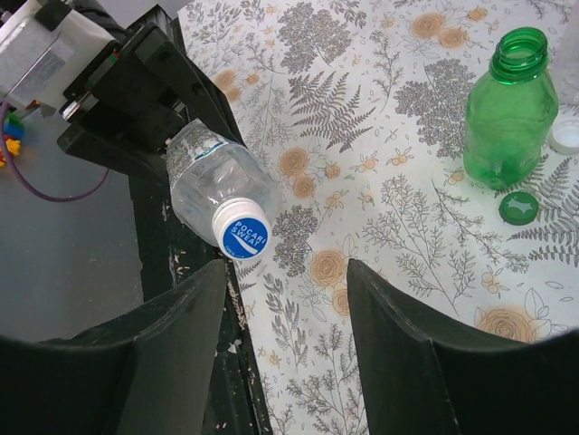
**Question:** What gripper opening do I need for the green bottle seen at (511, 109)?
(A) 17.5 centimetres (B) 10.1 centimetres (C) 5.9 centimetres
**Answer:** C

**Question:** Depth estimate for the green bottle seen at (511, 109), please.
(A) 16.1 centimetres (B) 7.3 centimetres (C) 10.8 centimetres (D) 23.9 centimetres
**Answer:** D

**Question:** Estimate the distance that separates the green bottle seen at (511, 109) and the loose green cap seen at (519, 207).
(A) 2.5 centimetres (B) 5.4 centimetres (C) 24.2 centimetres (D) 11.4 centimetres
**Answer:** D

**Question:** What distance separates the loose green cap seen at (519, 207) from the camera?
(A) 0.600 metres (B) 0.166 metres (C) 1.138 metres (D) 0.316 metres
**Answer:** D

